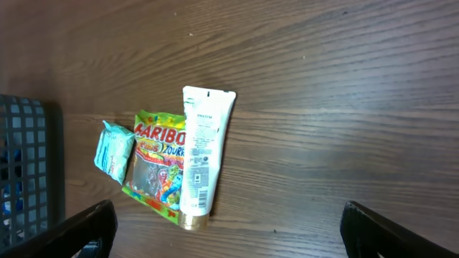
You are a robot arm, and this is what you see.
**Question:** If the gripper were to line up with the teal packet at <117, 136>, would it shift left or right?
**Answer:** left

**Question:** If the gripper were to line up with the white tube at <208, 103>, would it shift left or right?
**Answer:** left

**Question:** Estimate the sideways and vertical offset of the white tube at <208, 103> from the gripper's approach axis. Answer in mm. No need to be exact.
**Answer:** 29 left, then 38 down

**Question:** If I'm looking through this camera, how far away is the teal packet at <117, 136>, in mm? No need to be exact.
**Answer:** 439

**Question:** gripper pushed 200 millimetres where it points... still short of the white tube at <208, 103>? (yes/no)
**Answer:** Yes.

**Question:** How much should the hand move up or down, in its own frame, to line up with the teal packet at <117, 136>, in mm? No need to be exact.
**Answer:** 126 down

